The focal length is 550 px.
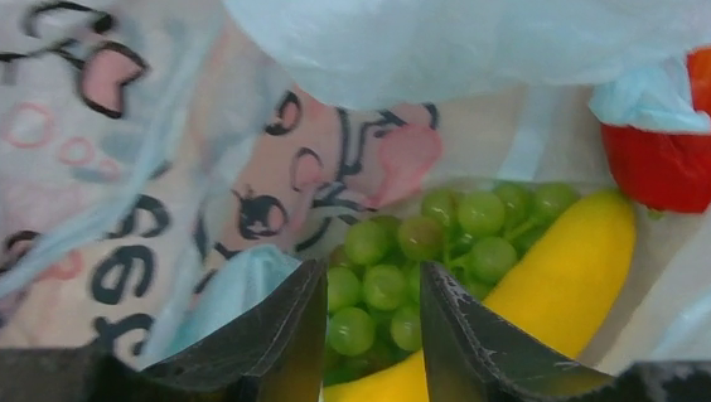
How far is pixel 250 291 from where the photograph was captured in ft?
0.69

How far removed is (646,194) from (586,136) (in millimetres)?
40

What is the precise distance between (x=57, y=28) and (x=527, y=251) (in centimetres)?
16.7

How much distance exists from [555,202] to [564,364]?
0.14 meters

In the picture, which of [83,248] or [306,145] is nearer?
[83,248]

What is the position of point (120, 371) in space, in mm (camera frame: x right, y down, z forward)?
(-15, 11, 36)

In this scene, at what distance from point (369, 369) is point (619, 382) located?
0.609 feet

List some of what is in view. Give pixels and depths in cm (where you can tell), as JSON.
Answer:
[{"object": "red fruit", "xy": [704, 144]}, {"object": "yellow banana", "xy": [566, 262], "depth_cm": 18.7}]

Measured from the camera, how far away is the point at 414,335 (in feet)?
0.68

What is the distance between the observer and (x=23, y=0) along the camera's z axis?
0.13 m

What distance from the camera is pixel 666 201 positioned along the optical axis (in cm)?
19.3

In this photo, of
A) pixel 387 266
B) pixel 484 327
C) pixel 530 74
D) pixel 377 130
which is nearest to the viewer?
pixel 484 327

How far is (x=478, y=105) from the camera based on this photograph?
0.794 ft

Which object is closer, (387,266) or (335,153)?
(387,266)

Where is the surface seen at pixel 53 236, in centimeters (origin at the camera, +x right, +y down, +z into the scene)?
(-9.3, 1.1, 17.2)

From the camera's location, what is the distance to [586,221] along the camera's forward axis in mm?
198

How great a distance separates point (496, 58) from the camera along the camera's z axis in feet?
0.41

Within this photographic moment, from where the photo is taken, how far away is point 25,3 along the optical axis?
133 millimetres
